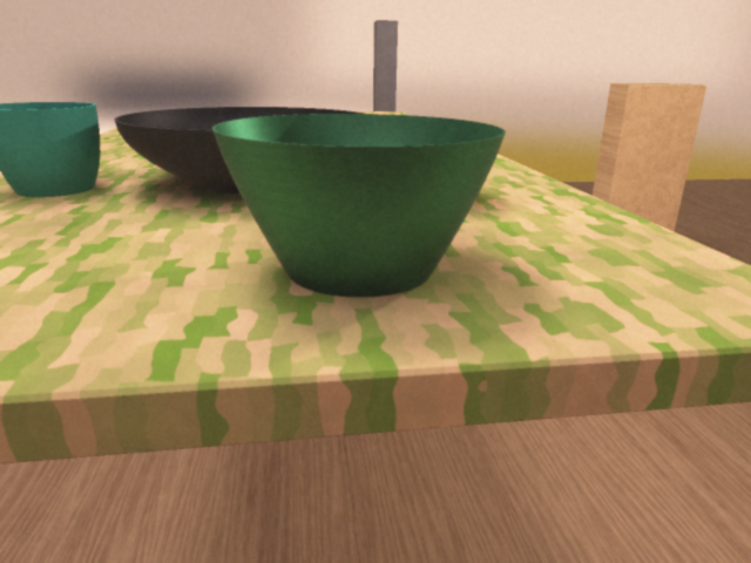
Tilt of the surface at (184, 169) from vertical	51°
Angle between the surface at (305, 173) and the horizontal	72°
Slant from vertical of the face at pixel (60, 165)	12°
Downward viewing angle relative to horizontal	22°
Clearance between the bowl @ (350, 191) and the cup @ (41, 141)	23.0 centimeters
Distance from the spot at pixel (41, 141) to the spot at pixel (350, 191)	35.4 centimeters
